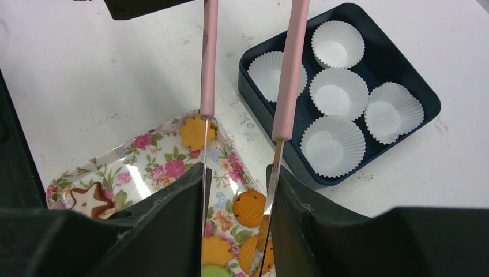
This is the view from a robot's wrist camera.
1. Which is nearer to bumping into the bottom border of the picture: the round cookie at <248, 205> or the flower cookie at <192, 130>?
The round cookie
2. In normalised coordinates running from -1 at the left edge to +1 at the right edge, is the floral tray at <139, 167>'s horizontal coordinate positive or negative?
Negative
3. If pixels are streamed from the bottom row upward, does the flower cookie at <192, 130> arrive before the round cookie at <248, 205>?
No
